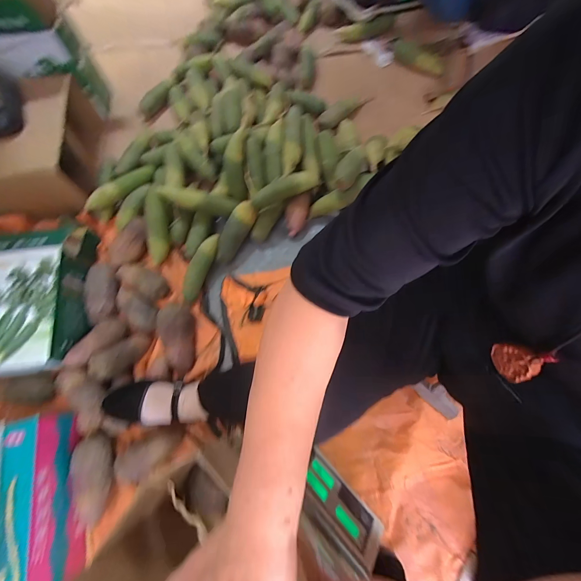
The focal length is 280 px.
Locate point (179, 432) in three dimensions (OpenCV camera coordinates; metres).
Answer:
(-0.254, 0.327, 0.641)

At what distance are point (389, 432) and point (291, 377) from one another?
55.3 cm

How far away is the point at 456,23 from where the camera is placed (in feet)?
2.764

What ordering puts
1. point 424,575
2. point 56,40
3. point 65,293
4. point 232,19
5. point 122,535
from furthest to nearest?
point 232,19
point 56,40
point 65,293
point 424,575
point 122,535

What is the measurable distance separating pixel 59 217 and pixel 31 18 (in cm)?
49.8

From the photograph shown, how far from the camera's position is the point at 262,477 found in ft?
0.655

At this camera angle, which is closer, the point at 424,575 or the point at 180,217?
the point at 424,575

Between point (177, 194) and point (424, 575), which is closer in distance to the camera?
point (424, 575)

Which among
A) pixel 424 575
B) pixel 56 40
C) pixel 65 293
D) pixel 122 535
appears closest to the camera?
pixel 122 535

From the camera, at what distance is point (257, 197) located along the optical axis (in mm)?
749

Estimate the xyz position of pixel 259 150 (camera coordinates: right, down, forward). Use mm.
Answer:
(-92, -410, 817)

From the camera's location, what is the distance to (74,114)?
88.6 centimetres

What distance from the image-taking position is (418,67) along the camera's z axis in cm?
105.5

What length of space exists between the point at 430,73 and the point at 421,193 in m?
1.231

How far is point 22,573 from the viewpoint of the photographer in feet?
1.561

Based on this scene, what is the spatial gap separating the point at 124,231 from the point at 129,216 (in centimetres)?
11.3

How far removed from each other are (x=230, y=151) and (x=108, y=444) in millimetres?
762

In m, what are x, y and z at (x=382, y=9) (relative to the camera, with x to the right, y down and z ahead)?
(0.372, -1.135, 1.128)

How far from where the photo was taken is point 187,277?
756mm

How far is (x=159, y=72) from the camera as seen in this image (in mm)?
1250

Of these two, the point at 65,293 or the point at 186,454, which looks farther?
the point at 65,293

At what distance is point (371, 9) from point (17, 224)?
147.4cm

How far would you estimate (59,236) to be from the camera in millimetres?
779
